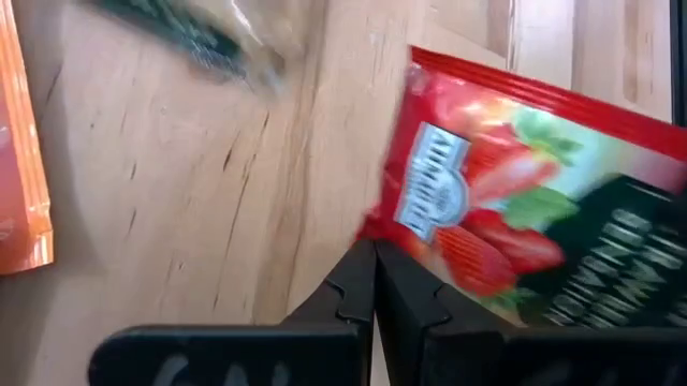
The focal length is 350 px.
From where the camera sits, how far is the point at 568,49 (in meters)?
0.162

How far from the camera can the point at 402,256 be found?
0.091 metres

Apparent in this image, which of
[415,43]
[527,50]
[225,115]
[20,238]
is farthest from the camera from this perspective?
[527,50]

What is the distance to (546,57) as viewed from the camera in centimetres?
15.5

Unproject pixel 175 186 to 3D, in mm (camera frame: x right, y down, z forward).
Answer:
(-43, -3, 88)

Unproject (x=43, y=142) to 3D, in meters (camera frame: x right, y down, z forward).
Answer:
(-0.068, -0.012, 0.077)

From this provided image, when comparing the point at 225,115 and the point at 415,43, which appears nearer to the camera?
the point at 225,115

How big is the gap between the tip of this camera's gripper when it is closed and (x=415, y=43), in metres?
0.077

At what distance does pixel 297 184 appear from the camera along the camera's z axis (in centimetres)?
10.1

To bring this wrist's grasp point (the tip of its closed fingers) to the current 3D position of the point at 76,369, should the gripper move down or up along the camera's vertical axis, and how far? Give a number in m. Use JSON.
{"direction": "down", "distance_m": 0.019}

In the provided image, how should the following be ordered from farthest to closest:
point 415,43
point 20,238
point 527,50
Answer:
1. point 527,50
2. point 415,43
3. point 20,238

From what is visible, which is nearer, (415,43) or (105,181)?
(105,181)

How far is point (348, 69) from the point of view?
0.112m

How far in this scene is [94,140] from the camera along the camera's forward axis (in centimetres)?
8.1

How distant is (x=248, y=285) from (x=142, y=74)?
6.1 cm

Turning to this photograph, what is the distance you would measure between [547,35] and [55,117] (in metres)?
0.185

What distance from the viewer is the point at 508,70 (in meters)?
0.143

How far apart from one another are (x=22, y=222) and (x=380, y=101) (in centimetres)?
9.8

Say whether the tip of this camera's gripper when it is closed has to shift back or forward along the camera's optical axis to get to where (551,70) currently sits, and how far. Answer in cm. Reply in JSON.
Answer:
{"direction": "forward", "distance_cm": 4.5}

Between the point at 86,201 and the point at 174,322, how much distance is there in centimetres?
3.5

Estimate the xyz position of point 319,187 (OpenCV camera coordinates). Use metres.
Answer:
(-0.008, -0.003, 0.104)

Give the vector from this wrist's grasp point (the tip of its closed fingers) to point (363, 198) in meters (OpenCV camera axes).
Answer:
(-0.005, -0.018, 0.000)

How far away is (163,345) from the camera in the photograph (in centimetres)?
3.5

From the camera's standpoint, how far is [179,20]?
0.092m

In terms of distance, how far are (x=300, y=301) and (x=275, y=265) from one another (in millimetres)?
13

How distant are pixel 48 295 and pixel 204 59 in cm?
6.7

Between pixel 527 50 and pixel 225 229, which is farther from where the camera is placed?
pixel 527 50
